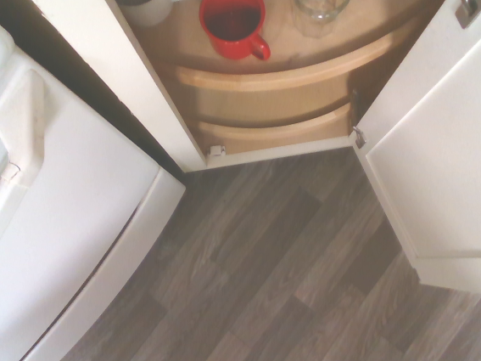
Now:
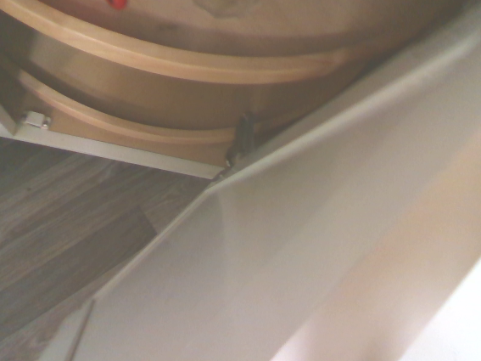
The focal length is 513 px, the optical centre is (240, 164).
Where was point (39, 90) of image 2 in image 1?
[214, 129]
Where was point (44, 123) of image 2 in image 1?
[222, 151]
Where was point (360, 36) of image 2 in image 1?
[415, 9]
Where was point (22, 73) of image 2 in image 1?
[201, 123]
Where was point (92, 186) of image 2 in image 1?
[263, 184]
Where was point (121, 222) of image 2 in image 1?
[293, 202]
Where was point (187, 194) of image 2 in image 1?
[331, 166]
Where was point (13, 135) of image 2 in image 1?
[206, 165]
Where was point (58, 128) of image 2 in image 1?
[231, 151]
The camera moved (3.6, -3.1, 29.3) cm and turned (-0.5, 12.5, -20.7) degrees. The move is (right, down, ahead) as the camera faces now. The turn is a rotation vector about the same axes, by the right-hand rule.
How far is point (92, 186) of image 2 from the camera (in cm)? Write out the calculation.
Same point in image 1: (263, 184)
Lens distortion: small
Without the rotation = (263, 184) rotated by (0.5, -12.5, 20.7) degrees = (145, 167)
Shift in x = 145 − 92 = 53 px
Pixels from centre = 145 − 240 = -95 px
Depth = (focal length × move right − pixels from centre × move ahead) ÷ shift = (513 × 3.6 − (-95) × 29.3) ÷ 53 = (1846.8 − (-2783.5)) ÷ 53 = 4630.3 ÷ 53 = 87.4 cm
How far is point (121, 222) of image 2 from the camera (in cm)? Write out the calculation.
Same point in image 1: (293, 202)
Lens distortion: small
Without the rotation = (293, 202) rotated by (0.5, -12.5, 20.7) degrees = (167, 194)
Shift in x = 167 − 121 = 46 px
Pixels from centre = 167 − 240 = -73 px
Depth = (focal length × move right − pixels from centre × move ahead) ÷ shift = (513 × 3.6 − (-73) × 29.3) ÷ 46 = (1846.8 − (-2138.9)) ÷ 46 = 3985.7 ÷ 46 = 86.6 cm
